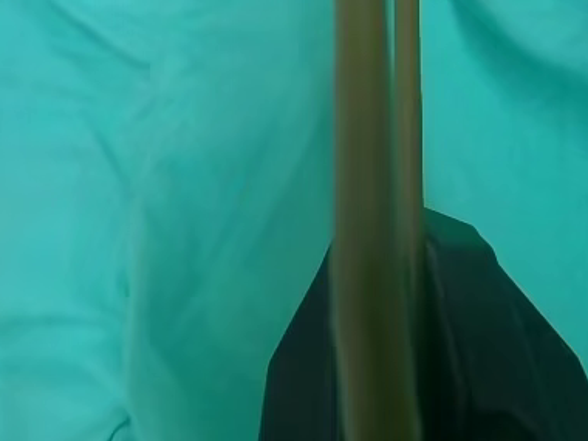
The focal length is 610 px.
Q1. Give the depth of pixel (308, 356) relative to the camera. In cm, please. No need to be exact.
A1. around 7 cm

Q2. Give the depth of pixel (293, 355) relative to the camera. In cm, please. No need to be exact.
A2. around 7 cm

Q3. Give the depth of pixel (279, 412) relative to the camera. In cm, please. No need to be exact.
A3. around 7 cm

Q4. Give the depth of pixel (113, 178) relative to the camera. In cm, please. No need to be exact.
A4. around 17 cm

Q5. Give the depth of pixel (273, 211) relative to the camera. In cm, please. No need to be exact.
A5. around 14 cm

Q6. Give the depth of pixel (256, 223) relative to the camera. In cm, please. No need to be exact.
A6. around 14 cm

